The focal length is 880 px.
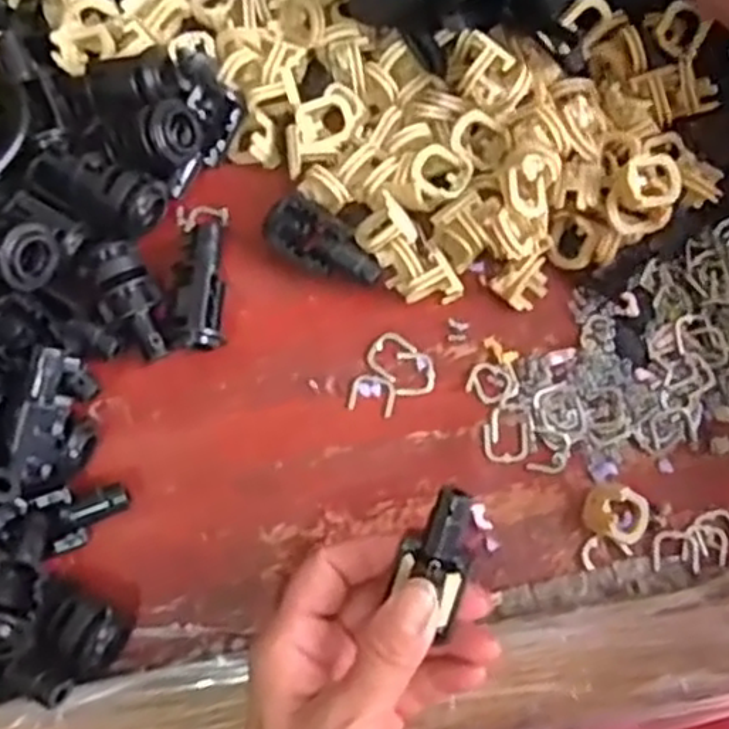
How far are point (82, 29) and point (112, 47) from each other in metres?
0.02

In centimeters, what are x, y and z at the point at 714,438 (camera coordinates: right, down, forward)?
(15.2, 3.2, 37.6)

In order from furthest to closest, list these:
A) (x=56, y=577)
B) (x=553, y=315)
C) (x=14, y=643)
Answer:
1. (x=553, y=315)
2. (x=56, y=577)
3. (x=14, y=643)

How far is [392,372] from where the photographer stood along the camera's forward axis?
386mm

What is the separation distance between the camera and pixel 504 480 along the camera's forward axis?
14.80 inches

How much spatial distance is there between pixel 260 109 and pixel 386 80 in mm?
58

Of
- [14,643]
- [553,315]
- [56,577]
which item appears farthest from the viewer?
[553,315]

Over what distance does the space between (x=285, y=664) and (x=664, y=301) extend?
8.75 inches

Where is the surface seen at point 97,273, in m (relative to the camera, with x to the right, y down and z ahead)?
(-0.113, -0.039, 0.377)

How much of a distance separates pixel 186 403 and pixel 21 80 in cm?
15.4

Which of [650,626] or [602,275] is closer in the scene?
[650,626]

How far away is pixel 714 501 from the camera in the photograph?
373 mm

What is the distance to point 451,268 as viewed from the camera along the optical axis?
0.38 m

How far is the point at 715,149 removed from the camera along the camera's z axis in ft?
1.25

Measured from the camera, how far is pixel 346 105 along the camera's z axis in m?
0.39

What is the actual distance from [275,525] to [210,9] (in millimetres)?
237

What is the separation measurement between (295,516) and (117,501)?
2.85 inches

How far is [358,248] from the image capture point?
38.5 centimetres

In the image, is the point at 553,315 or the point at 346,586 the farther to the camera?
the point at 553,315

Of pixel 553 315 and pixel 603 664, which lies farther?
pixel 553 315

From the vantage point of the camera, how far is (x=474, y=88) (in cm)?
38.1

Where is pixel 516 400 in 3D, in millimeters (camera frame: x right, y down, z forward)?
(66, 16, 381)

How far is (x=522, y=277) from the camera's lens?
38.2 cm
